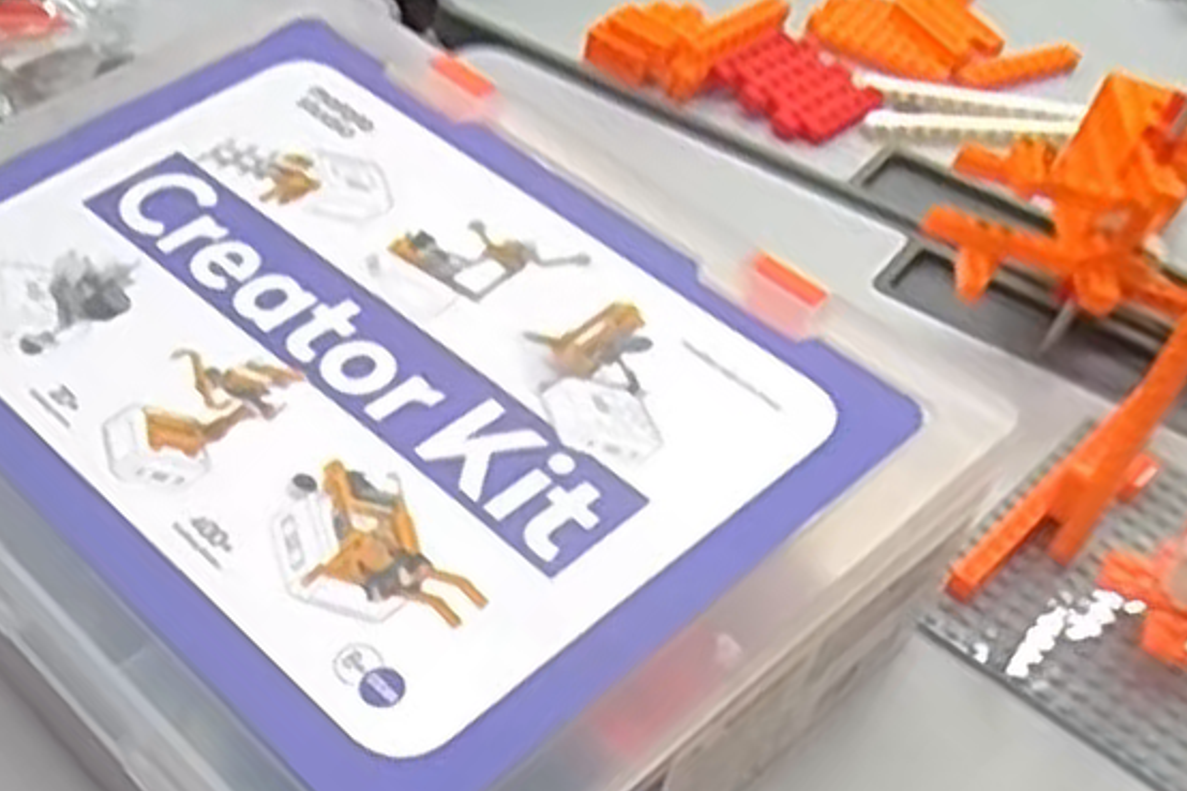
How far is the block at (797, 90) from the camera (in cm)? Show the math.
Edge pixels: (738, 49), (851, 129)
Physical size: about 6.1 cm
Size in pixels = sqrt((851 - 738)^2 + (129 - 49)^2) = 138 px
Focal length: about 1450 px
Distance from the camera = focal length * physical size / size in pixels = 1450 * 6.1 / 138 = 64.1 cm
